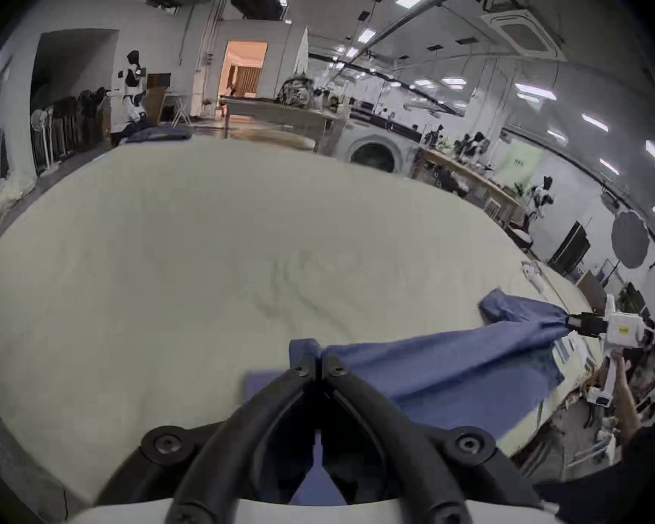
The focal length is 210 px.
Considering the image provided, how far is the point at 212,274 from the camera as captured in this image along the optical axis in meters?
0.264

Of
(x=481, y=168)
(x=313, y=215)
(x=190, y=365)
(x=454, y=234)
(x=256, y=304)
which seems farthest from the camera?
(x=481, y=168)

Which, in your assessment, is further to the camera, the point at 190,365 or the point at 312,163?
the point at 312,163

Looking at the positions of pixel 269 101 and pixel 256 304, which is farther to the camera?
pixel 269 101

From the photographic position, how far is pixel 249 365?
0.201 meters

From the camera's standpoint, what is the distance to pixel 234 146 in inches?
28.33

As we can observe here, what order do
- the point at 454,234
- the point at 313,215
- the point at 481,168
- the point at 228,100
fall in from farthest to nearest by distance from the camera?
the point at 481,168 > the point at 228,100 > the point at 454,234 > the point at 313,215

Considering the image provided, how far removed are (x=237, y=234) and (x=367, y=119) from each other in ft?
4.470

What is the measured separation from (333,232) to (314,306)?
0.628 feet

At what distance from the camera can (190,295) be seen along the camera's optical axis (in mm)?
231

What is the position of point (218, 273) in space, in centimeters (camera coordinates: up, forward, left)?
(-1.6, 27.0, 14.9)

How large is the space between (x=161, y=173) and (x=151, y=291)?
38.9cm

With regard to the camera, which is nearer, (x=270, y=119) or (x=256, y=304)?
(x=256, y=304)

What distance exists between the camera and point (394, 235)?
0.500 meters

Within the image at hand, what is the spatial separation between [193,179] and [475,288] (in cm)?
73.3

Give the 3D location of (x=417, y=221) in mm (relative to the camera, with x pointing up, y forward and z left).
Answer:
(125, 622, -281)

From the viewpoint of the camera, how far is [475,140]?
10.728 feet

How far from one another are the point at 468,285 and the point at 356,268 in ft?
0.985

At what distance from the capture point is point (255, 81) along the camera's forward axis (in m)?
4.312

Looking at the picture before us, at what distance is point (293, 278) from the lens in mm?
306

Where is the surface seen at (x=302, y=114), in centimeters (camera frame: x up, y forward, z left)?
(101.4, 124.7, 15.8)

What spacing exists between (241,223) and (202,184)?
0.631 feet

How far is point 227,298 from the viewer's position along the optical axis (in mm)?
248
